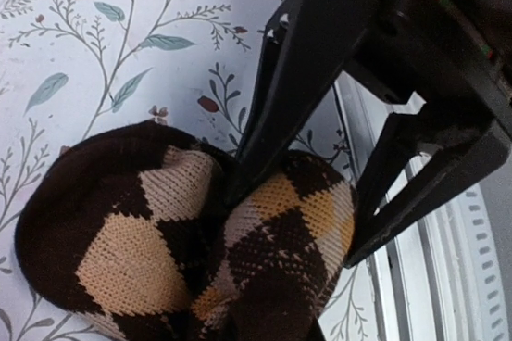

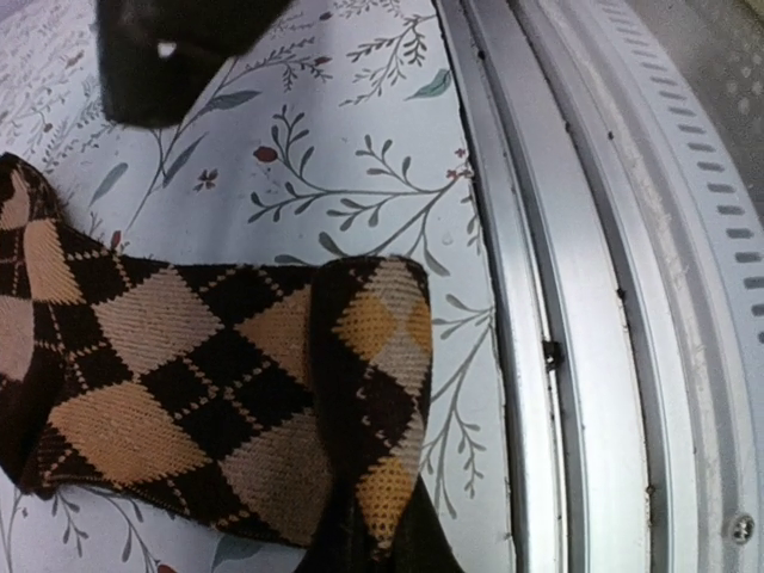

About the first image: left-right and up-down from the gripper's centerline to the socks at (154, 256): Left 3.7cm, then up 2.0cm
